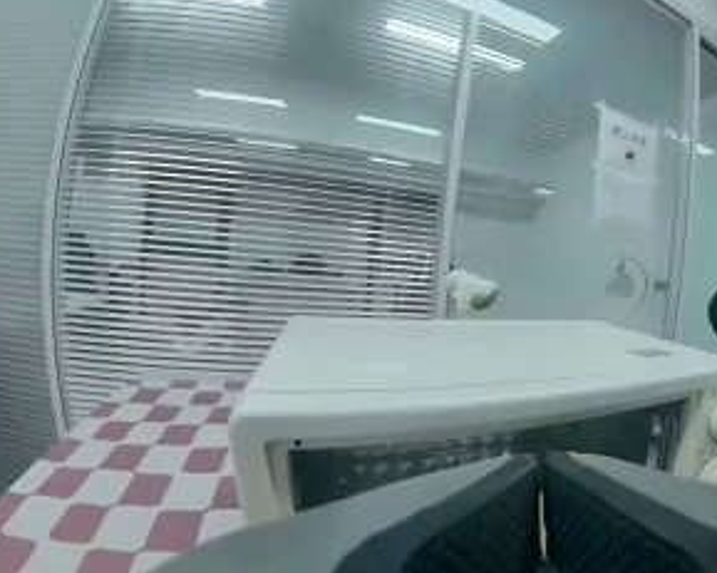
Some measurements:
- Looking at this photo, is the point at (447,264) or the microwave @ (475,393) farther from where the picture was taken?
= point at (447,264)
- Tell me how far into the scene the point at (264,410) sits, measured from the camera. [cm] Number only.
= 20.2
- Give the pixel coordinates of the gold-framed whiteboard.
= no gold-framed whiteboard in this image
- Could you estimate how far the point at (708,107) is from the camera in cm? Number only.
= 108.3
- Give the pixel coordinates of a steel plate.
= not in frame
